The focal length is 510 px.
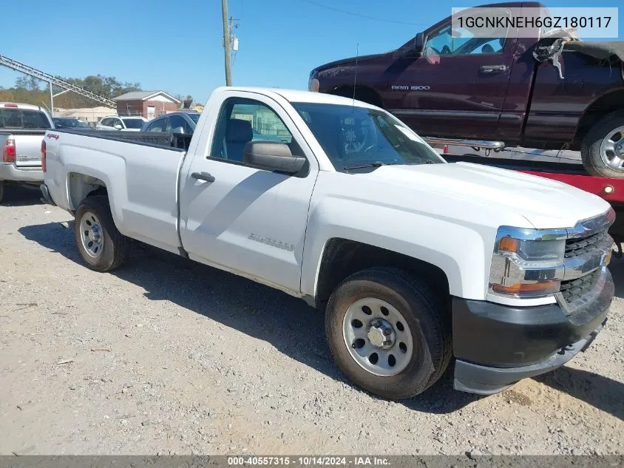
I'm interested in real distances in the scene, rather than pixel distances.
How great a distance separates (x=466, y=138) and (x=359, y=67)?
1585 millimetres

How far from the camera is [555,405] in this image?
10.9ft

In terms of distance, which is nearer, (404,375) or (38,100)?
(404,375)

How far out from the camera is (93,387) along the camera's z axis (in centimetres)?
335

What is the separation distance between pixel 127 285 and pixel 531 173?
13.6 ft

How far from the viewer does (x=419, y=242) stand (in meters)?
2.94

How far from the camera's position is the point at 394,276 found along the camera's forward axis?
313 cm

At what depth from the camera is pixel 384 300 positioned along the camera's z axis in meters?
3.16

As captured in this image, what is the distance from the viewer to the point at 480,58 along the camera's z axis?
557 centimetres

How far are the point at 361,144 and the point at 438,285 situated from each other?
1.31m

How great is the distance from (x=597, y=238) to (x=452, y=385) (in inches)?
54.4

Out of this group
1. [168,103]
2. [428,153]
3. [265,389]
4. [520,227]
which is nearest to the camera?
[520,227]

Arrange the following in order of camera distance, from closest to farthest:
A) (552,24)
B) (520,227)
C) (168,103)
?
(520,227), (552,24), (168,103)

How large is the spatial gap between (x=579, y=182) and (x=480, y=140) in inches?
61.1

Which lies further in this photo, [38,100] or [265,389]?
[38,100]

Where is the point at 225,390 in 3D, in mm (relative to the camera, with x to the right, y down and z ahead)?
(-577, 1041, 3389)

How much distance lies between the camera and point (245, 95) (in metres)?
4.18

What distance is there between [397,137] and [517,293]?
77.3 inches

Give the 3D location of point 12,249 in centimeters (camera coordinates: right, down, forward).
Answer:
(-380, 20, 648)

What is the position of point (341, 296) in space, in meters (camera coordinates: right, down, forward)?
(0.20, 0.41, 3.37)

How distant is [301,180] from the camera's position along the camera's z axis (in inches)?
140

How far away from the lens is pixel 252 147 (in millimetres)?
3469

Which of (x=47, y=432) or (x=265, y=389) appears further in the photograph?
(x=265, y=389)
